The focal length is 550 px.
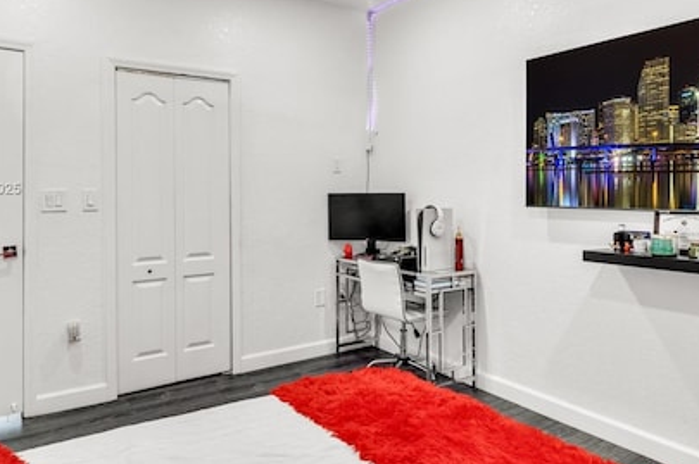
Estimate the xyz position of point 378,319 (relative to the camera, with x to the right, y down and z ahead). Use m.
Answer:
(0.24, 0.72, 4.66)

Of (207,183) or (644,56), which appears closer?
(644,56)

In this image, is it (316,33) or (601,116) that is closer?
(601,116)

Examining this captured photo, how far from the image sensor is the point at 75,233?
342 centimetres

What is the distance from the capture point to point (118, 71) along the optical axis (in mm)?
3518

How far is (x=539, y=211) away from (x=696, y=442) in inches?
54.1

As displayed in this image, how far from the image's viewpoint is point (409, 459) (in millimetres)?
1858

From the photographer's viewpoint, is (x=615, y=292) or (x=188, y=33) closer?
(x=615, y=292)

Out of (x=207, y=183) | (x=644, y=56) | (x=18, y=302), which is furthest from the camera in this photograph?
(x=207, y=183)

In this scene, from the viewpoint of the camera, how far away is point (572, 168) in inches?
122

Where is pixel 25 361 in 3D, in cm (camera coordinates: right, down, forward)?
(-190, 75, 332)

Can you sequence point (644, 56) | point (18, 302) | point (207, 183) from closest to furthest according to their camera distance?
point (644, 56) < point (18, 302) < point (207, 183)

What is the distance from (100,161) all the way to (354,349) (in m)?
2.42

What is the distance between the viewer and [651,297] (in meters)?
2.78

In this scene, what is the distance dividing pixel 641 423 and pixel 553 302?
2.43 feet

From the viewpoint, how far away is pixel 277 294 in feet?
14.0

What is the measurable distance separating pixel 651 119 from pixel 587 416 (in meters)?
1.62

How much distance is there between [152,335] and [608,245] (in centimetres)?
288

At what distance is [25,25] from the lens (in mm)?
3189

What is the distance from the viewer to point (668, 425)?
2745 mm

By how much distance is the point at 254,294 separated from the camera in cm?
416

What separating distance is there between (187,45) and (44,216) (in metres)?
1.46

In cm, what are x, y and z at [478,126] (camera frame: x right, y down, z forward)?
(88, -72, 369)
